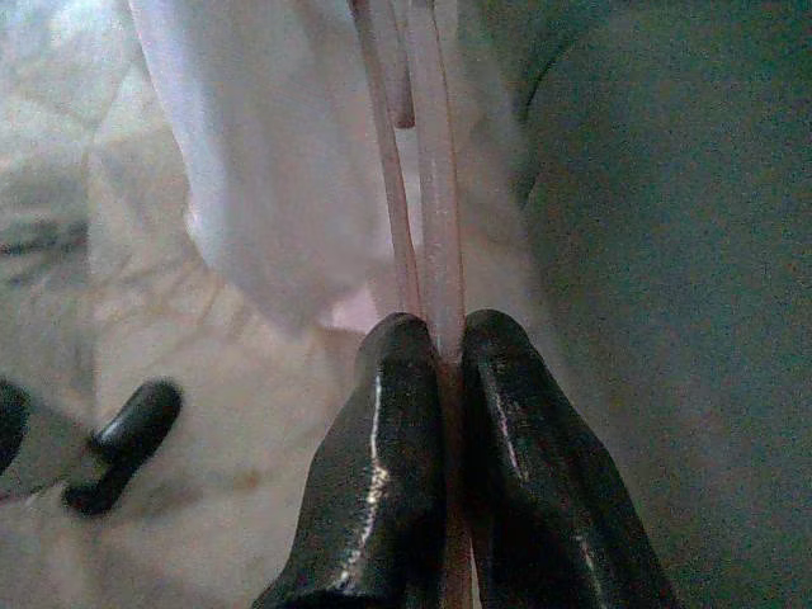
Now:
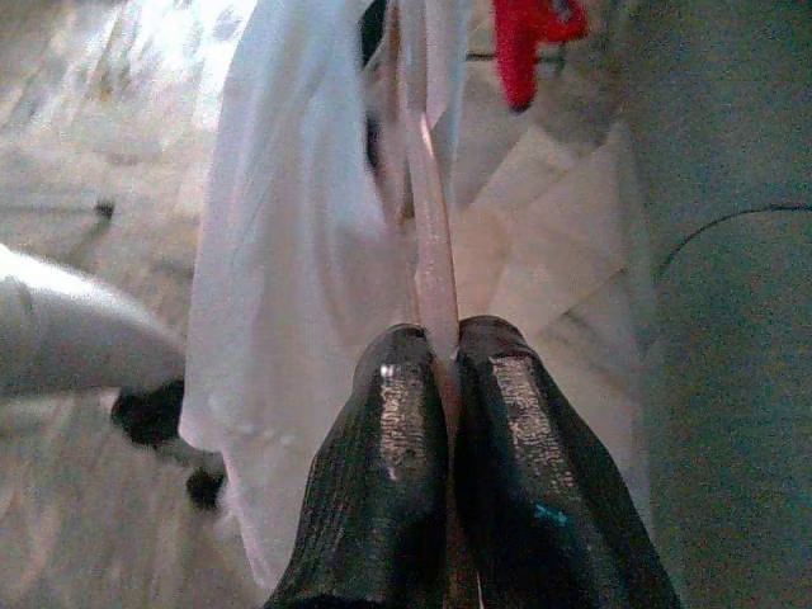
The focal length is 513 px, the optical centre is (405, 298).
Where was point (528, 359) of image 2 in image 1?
on the gripper
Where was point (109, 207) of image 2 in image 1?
out of view
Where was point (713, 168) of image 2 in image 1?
out of view
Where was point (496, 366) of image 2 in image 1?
on the gripper
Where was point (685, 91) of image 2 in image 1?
out of view
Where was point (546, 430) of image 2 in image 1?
on the gripper
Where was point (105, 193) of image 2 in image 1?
out of view
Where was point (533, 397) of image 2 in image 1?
on the gripper
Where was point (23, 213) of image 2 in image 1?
out of view
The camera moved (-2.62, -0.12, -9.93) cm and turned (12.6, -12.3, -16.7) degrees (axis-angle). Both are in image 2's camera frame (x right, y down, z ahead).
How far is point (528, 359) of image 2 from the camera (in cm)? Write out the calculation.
In image 1: it moves with the camera, so can't triangulate
Depth by eye ≈ 7.1 cm
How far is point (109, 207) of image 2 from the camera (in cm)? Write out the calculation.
In image 1: out of view, so can't triangulate
Depth by eye ≈ 105.2 cm
